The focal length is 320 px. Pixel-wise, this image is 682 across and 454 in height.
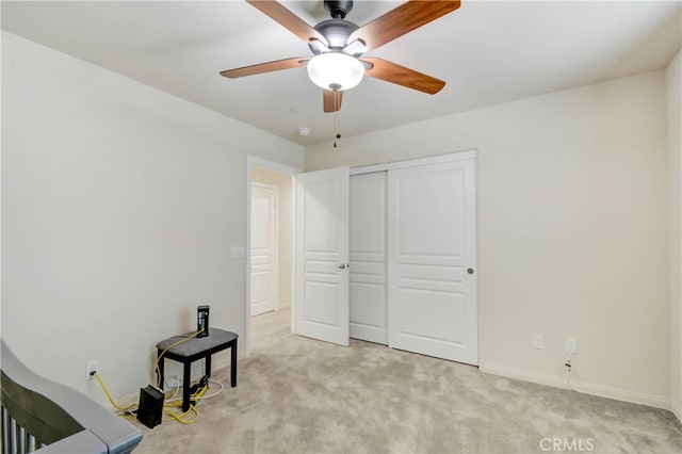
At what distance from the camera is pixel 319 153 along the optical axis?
4172 mm

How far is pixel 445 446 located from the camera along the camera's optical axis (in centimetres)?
193

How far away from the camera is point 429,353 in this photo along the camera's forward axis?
3350 millimetres

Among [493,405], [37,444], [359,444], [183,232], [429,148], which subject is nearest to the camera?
[37,444]

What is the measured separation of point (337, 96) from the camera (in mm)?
2070

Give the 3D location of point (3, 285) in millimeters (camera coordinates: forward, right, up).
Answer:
(1870, -1966, -339)

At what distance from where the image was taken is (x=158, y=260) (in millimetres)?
2625

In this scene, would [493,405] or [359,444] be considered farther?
[493,405]

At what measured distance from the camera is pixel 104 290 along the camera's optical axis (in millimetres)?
2299

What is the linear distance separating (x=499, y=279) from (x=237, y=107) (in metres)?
2.91

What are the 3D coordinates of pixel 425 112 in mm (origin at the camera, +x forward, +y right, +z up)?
(3154, 833, 1126)

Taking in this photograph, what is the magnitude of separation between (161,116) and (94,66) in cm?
52

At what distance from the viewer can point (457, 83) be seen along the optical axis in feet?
8.41

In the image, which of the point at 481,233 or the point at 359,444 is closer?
the point at 359,444

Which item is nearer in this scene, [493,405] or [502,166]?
[493,405]

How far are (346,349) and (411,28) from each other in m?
3.12

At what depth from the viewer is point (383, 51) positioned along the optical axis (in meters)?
2.10

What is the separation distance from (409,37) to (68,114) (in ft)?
7.51

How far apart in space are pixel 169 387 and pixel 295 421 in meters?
1.19

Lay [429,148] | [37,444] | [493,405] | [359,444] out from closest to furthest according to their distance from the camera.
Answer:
[37,444]
[359,444]
[493,405]
[429,148]

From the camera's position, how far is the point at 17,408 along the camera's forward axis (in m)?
0.92

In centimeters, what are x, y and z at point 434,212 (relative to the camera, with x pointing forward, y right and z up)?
(336, 98, 15)

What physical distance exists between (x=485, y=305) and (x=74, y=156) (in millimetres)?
3499
